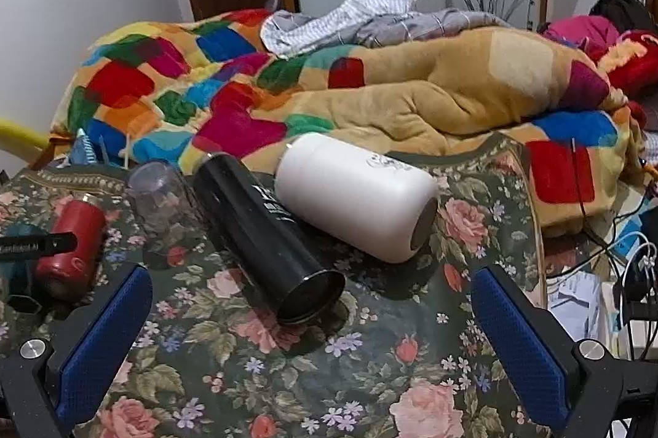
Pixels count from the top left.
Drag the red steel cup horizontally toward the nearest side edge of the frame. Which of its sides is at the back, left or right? right
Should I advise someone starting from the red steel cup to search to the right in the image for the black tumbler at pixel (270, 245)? yes
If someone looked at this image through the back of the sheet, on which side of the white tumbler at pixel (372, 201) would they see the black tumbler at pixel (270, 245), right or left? right
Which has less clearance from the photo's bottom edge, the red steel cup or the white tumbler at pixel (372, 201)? the red steel cup
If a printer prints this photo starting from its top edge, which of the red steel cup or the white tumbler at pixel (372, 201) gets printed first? the white tumbler
